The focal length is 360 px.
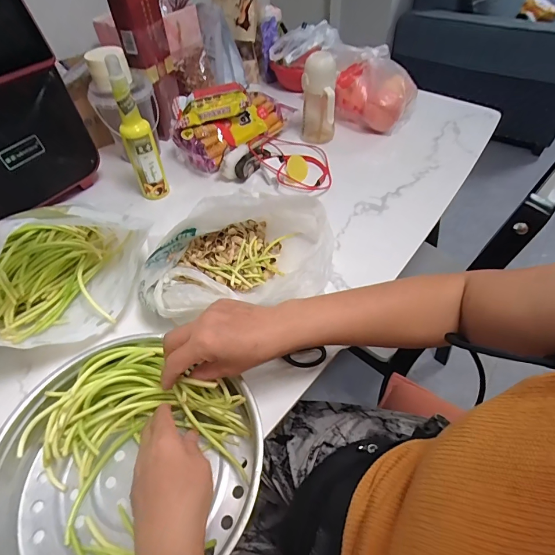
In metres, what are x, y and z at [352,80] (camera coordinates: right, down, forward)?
(0.161, -0.426, 0.789)

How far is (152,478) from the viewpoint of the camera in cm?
28.0

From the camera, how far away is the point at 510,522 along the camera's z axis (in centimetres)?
20.0

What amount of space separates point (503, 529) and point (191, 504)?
7.90 inches

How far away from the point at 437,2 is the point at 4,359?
233.2 centimetres

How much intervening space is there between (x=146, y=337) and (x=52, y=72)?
0.494 m

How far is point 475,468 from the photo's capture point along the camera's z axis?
23.5 centimetres

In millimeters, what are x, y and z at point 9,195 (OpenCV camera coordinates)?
(-467, -143, 636)

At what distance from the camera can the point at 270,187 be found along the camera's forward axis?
72.2cm

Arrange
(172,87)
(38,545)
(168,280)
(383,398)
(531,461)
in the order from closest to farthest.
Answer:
(531,461), (38,545), (168,280), (383,398), (172,87)

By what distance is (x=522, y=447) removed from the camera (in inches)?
8.64

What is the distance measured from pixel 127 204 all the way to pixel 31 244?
0.216 meters

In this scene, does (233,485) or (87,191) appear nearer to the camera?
(233,485)

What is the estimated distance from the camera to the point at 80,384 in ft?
1.307

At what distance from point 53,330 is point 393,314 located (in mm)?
428

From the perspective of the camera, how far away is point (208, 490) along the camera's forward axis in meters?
0.281

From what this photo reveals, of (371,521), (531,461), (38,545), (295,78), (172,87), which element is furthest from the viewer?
(295,78)

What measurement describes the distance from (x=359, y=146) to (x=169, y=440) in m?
0.736

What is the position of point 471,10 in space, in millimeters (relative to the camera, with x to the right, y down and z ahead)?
(1021, -1410, 1924)

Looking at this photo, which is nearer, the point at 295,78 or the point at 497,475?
the point at 497,475

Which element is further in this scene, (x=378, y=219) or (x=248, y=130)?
(x=248, y=130)

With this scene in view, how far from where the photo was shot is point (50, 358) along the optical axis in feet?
1.598

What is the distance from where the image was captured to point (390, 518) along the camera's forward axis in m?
0.299
